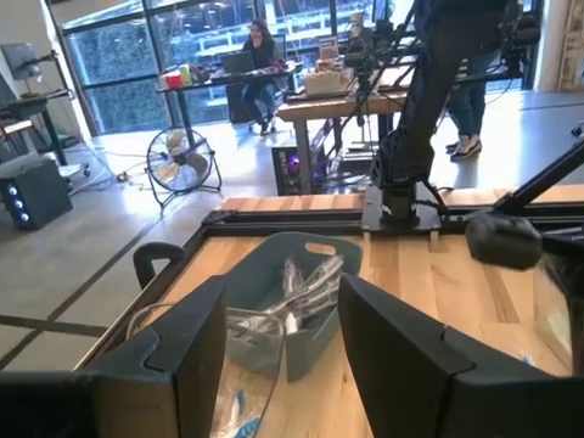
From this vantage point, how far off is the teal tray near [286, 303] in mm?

504 mm

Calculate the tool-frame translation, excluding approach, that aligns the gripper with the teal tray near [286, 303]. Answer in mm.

31 mm to the right, 214 mm down

